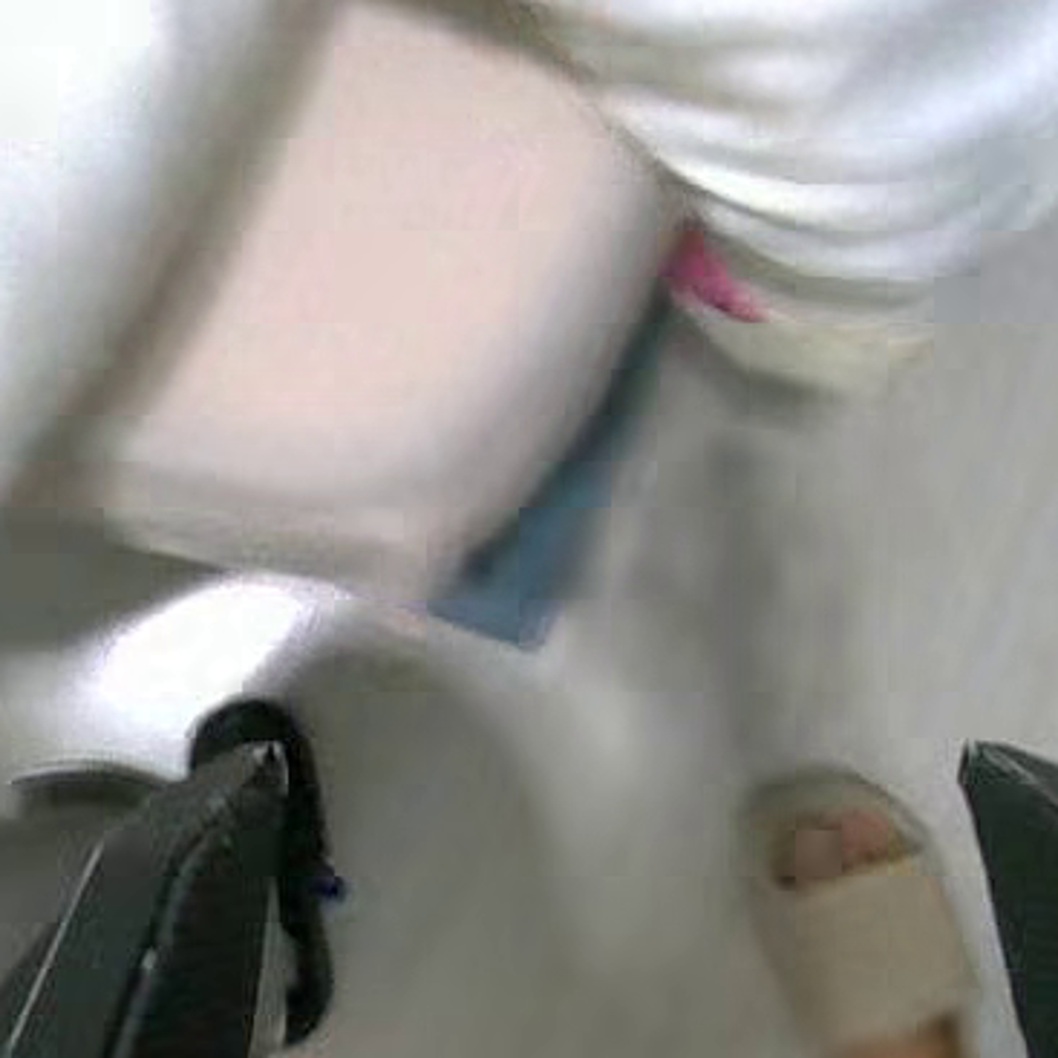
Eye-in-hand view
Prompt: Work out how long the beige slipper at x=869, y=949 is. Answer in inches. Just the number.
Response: 6.3

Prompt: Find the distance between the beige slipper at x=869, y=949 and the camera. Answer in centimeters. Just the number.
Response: 70.0

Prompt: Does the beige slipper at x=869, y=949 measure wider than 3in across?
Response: yes

